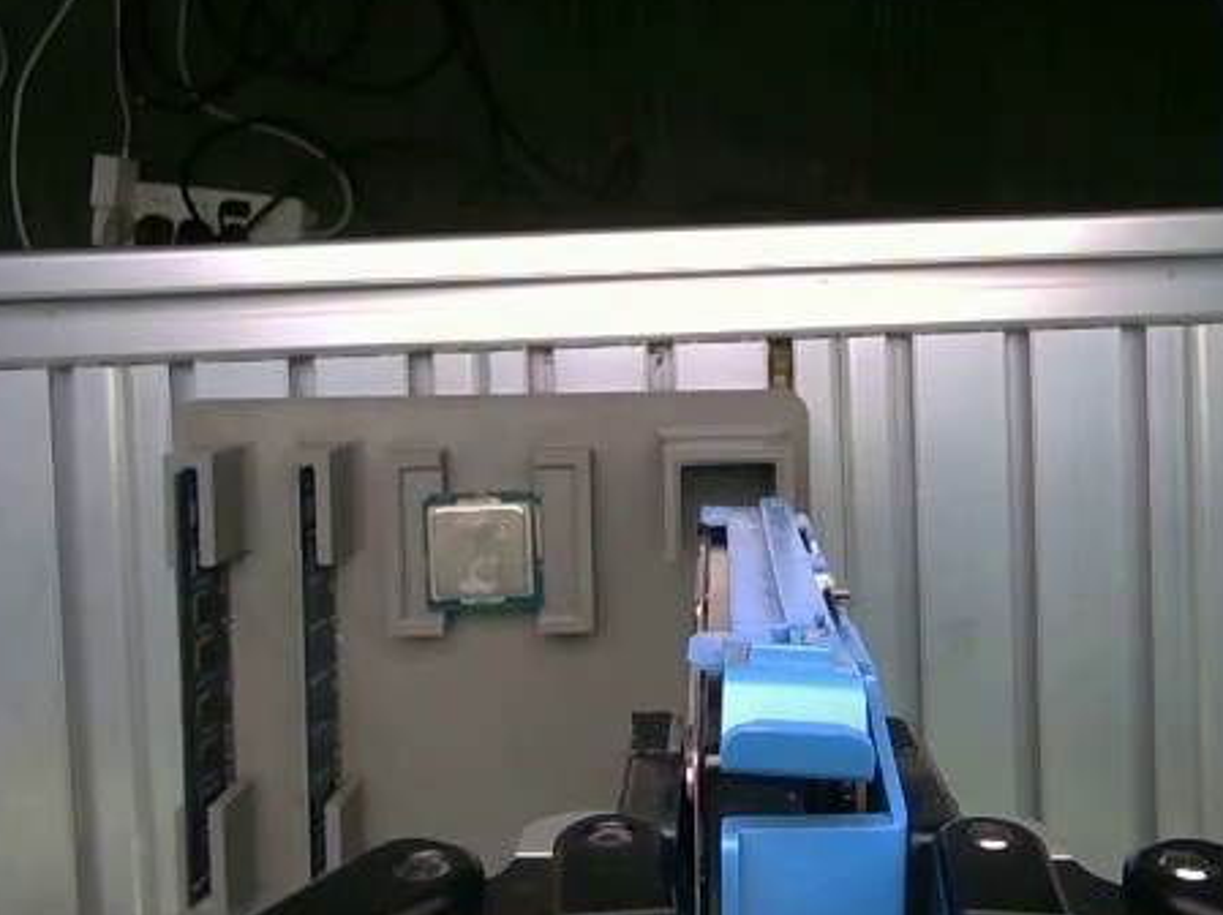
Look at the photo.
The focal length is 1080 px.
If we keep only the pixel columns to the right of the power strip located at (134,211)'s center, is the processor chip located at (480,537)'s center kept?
Yes.
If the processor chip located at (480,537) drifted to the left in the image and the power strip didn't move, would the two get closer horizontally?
Yes.
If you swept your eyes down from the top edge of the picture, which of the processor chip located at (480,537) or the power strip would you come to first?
The power strip.
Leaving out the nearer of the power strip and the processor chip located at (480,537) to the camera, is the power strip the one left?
Yes.
